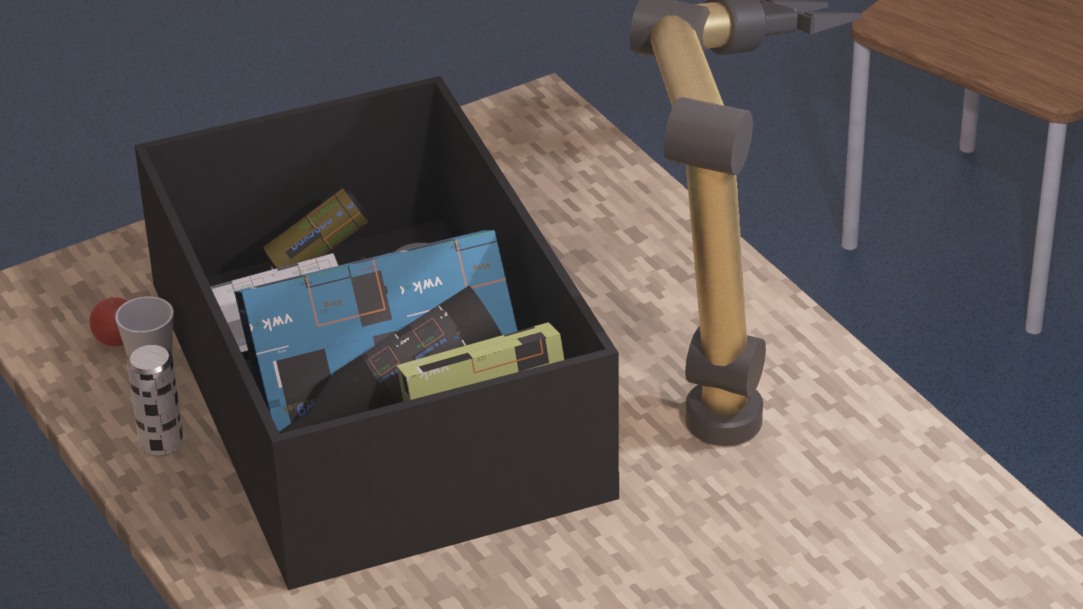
Give your best guess for how wide the can @ (155, 400) is.
A) 0.03 metres
B) 0.08 metres
C) 0.14 metres
D) 0.05 metres
Answer:
D
Range to the can @ (155, 400)?
A) 3.16 metres
B) 6.43 metres
C) 1.56 metres
D) 0.76 metres
Answer:
A
